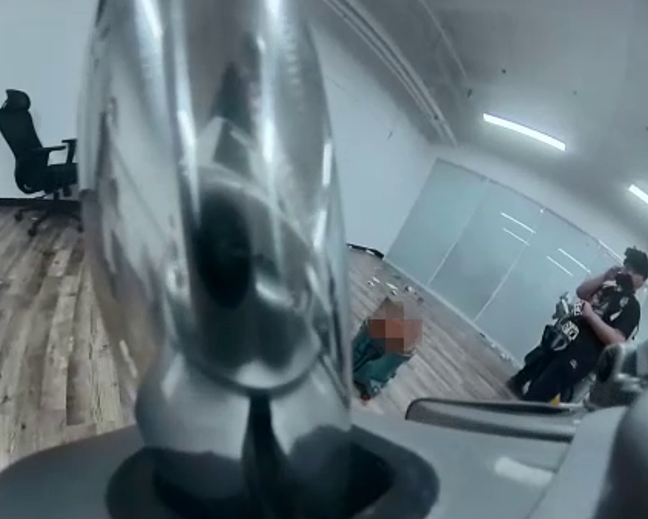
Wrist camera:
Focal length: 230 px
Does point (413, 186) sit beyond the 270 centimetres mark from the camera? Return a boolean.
True

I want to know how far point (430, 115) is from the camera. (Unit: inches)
143.6 inches.

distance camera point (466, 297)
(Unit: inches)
160.4 inches.

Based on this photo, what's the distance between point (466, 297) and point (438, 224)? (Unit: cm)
143.5 centimetres.

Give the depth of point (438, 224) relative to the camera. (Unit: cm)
453.2 centimetres.

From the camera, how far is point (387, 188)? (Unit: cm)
428.1 centimetres.

